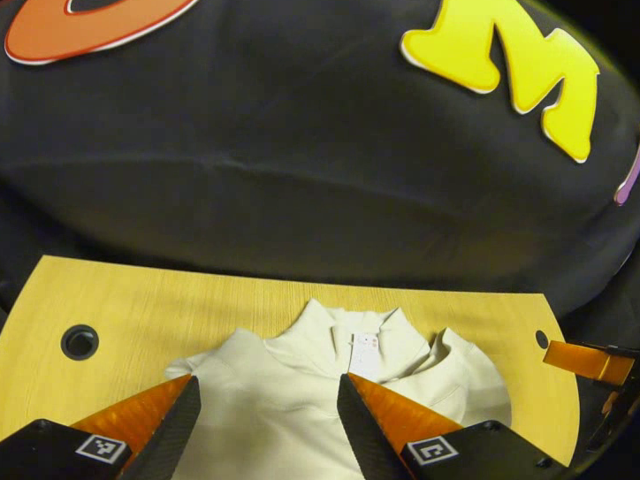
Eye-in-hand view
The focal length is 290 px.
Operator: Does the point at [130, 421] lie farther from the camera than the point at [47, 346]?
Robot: no
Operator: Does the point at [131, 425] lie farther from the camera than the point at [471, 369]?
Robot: no
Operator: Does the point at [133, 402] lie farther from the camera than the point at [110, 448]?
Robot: yes
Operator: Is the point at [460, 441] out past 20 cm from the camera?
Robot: no
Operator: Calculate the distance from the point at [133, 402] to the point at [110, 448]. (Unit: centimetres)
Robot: roughly 4.5 cm
